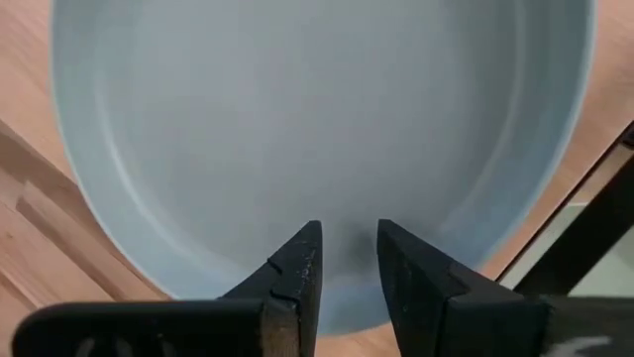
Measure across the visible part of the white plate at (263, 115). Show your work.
True size ≈ 17.4 cm
Edge pixels: (73, 166), (553, 166)
Size in pixels = 553 − 73 = 480 px
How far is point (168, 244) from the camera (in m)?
0.139
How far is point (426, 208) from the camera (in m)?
0.113
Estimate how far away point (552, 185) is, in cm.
11.3
